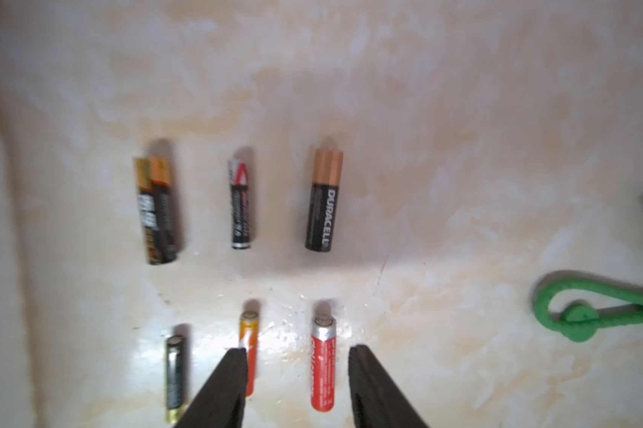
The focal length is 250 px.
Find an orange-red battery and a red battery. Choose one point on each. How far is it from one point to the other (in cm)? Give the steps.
Orange-red battery: pixel (251, 318), depth ≈ 14.0 cm
Red battery: pixel (324, 323), depth ≈ 14.4 cm
Gap across the image ≈ 4.1 cm
Depth gap = 14.4 - 14.0 = 0.4 cm
Straight-line distance = √(gap across the image² + depth gap²) = √(4.1² + 0.4²) = 4.1 cm
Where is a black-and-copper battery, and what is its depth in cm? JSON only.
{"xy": [329, 157], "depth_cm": 12.7}
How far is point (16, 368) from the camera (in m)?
0.140
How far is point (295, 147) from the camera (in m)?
0.137
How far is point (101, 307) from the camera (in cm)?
14.0
